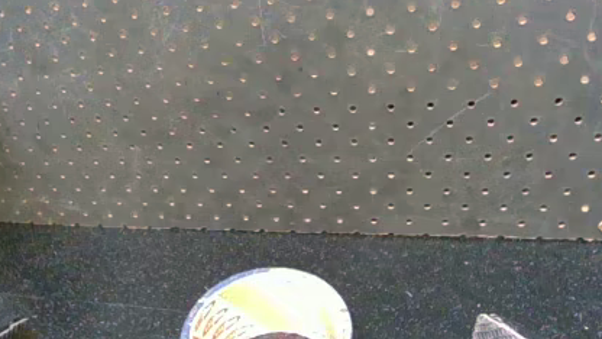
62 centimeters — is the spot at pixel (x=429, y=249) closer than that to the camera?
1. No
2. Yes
2
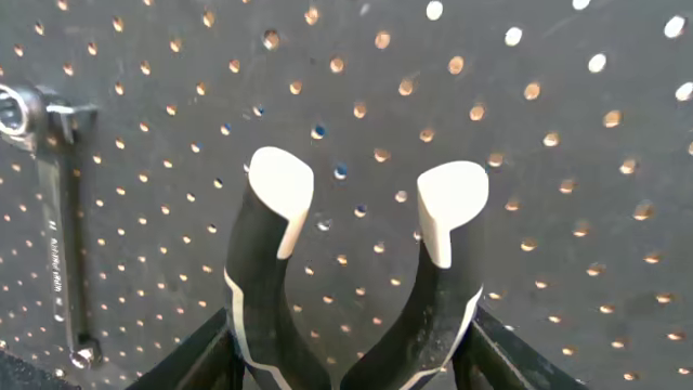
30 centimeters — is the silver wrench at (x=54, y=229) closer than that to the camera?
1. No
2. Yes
2
